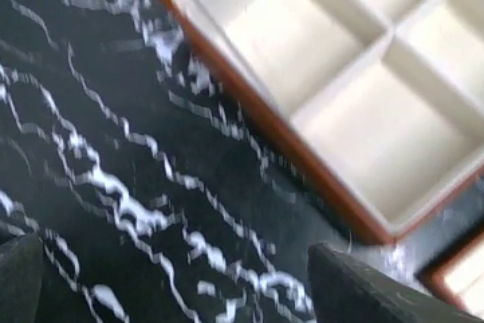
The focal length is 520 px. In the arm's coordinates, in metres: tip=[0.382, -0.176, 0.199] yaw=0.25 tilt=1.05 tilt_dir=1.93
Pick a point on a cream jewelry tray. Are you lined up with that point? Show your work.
Cream jewelry tray: at (437, 6)
Where the gripper would land if lowered straight down: (234, 268)
Offset right in the picture ≈ 0.124 m
Offset up in the picture ≈ 0.156 m
Picture right, in the arm's axes = (cos(yaw), sin(yaw)) = (cos(0.25), sin(0.25)) = (0.969, 0.247)
Picture up, in the arm's axes = (-sin(yaw), cos(yaw)) = (-0.247, 0.969)
Move = offset right · picture right + offset up · picture up = 0.124 · (0.969, 0.247) + 0.156 · (-0.247, 0.969) = (0.082, 0.182) m
Target = tip + move = (0.382, -0.176) + (0.082, 0.182) = (0.464, 0.006) m
Length of the move = √(0.082² + 0.182²) = 0.200 m
Lined up (within 0.02 m)? 0.200 ≥ 0.02, so no
